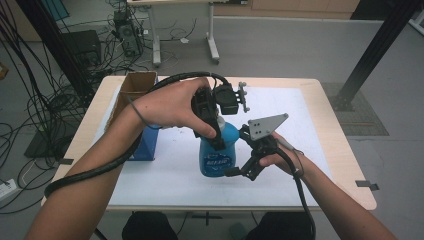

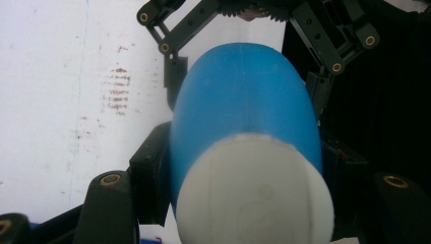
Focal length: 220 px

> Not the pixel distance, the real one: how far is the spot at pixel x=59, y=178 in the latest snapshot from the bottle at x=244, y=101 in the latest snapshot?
Around 0.399 m, point to point.
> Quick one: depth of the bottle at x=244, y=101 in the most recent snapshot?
Approximately 0.066 m.
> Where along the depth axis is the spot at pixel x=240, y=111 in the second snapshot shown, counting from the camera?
Estimated at 0.065 m.
